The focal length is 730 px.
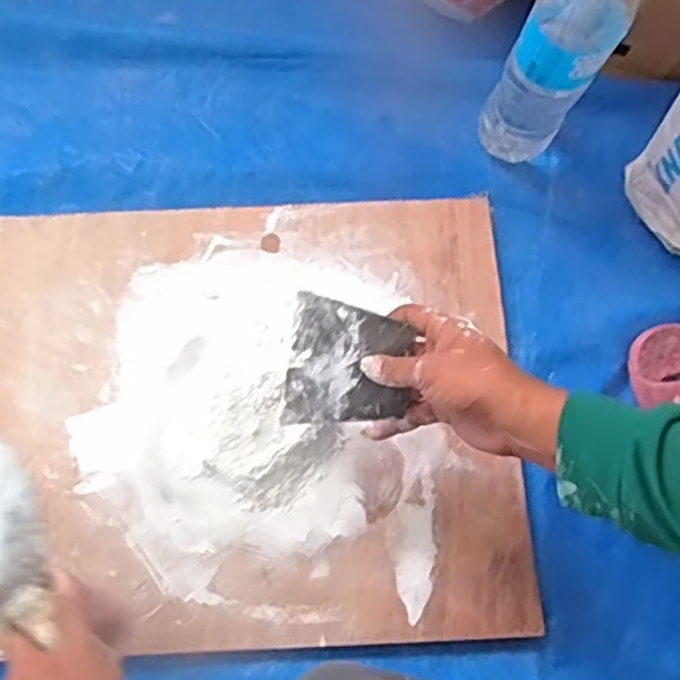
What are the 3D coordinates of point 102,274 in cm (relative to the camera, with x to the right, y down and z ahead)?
(-23.7, -6.5, 70.4)

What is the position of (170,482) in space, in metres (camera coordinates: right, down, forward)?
(-0.158, 0.133, 0.659)

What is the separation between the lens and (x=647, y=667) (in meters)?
0.656

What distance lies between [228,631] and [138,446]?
7.29 inches

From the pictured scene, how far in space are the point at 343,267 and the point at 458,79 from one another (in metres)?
0.267

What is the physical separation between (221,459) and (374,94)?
435 millimetres

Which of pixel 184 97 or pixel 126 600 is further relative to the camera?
pixel 184 97

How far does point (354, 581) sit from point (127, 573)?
20.3 centimetres

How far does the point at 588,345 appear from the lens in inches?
29.45

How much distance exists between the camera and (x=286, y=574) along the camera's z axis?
647 mm

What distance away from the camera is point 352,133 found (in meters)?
0.797

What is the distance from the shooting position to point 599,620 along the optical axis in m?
0.666

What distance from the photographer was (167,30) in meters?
0.801

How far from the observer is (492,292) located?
0.744 m

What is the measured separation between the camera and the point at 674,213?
0.753m

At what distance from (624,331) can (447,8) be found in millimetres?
407

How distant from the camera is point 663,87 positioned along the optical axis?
2.733 ft

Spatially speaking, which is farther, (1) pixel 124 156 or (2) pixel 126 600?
(1) pixel 124 156

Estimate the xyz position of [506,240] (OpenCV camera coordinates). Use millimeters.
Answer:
(168, -101, 771)

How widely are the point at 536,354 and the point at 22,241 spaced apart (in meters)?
0.523

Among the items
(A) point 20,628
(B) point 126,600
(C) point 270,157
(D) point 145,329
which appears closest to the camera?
(A) point 20,628

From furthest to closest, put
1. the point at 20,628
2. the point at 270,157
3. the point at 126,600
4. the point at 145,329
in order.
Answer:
the point at 270,157, the point at 145,329, the point at 126,600, the point at 20,628
